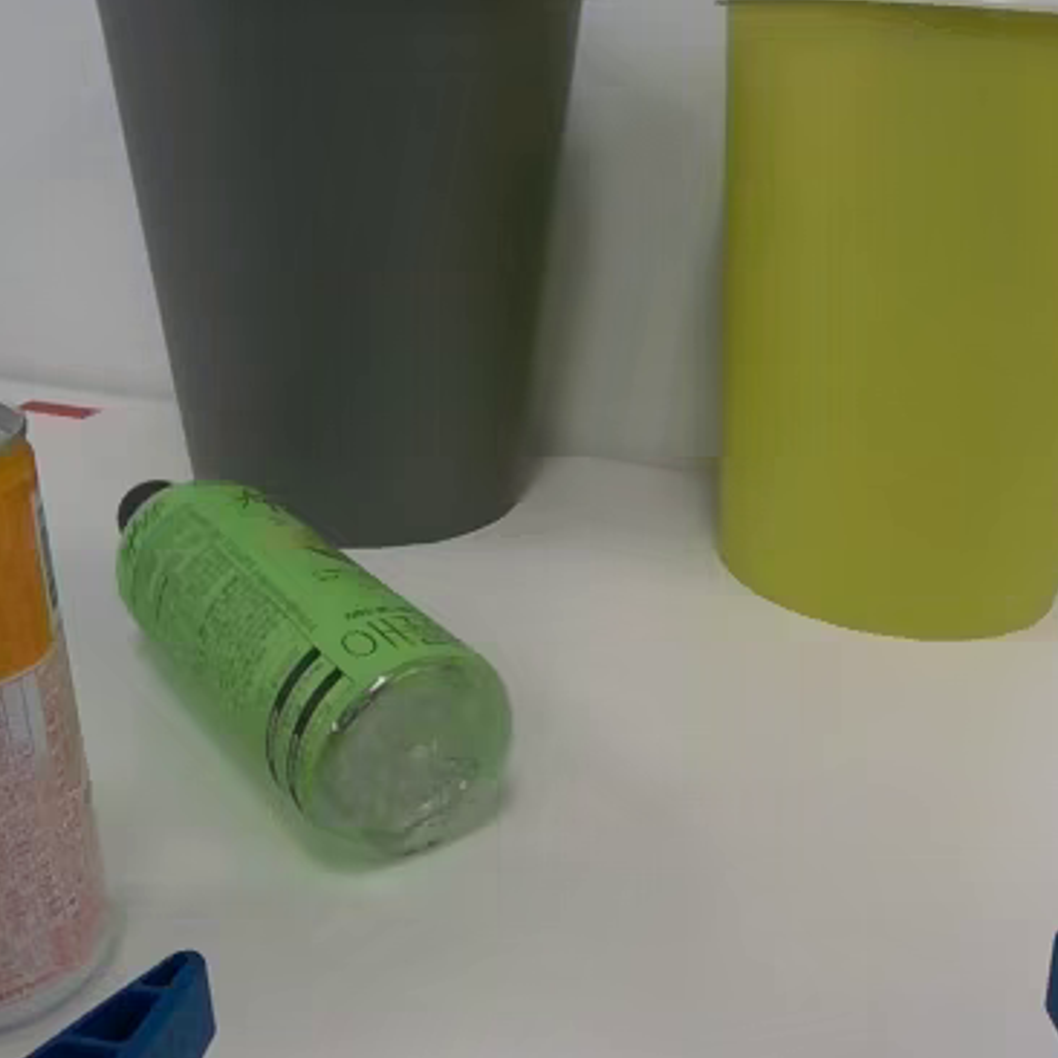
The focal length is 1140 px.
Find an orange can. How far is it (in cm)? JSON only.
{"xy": [1, 712], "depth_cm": 22.1}
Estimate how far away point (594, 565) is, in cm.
51.3
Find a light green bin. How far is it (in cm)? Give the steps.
Location: (955, 310)
Endpoints: (955, 638), (995, 9)
Size in pixels = √((995 − 955)² + (638 − 9)²) = 630 px
Physical size ≈ 23.1 cm
Depth = focal length × physical size / size in pixels = 1140 × 23.1 / 630 = 41.8 cm
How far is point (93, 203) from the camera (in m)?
0.636
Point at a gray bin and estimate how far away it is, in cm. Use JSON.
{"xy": [345, 238], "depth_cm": 44.0}
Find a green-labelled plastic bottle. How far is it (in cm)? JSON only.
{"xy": [304, 669], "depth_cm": 29.6}
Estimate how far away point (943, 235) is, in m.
0.387
